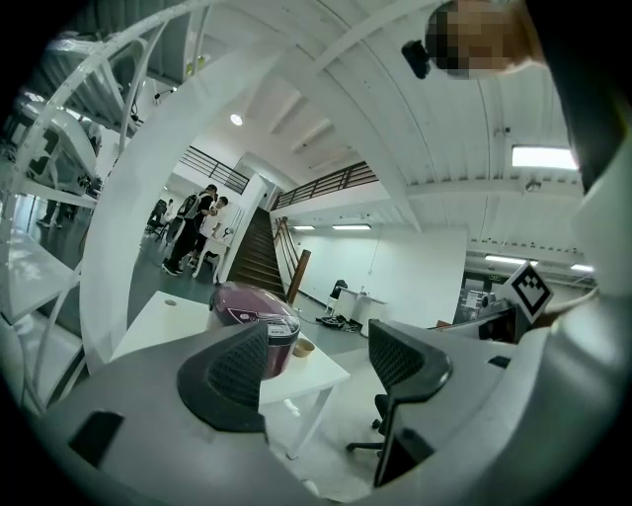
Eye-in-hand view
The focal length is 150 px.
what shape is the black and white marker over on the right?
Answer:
square, tilted like a diamond
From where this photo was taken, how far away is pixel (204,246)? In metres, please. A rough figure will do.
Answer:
Somewhere near 2.2 m.
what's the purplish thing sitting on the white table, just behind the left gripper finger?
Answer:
a rice cooker
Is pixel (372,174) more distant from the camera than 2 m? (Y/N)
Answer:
Y
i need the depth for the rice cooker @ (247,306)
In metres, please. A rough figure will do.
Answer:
I'd say 0.4 m.
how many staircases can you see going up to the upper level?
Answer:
just one
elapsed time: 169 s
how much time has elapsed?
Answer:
169 s
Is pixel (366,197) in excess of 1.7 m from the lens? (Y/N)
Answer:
Y
